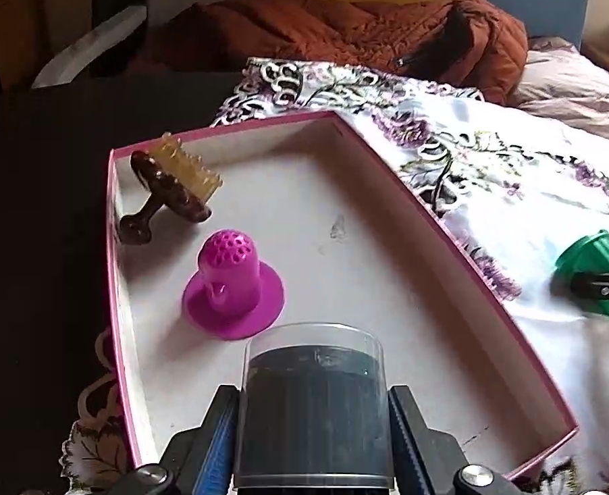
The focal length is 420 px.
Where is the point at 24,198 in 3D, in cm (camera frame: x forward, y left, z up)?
(30.1, 24.3, 4.8)

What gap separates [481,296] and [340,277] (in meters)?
0.084

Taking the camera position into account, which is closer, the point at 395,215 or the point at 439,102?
the point at 395,215

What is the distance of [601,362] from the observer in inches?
8.53

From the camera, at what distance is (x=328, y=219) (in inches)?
11.24

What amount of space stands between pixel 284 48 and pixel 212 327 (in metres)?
0.569

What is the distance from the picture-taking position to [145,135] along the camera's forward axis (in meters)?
0.369

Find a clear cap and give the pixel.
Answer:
(315, 422)

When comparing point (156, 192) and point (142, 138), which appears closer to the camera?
point (156, 192)

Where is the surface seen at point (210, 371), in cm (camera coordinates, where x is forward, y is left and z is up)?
(20.0, 4.8, -6.2)

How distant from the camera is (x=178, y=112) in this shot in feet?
1.319

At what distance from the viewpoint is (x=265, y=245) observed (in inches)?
10.42

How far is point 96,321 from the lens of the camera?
0.221 meters

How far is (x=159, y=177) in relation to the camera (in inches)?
9.09

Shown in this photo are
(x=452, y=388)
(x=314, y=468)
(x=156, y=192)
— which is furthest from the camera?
(x=156, y=192)

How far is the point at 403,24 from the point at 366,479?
806 millimetres

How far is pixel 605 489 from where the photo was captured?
148 mm

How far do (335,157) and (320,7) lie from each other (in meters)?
0.610
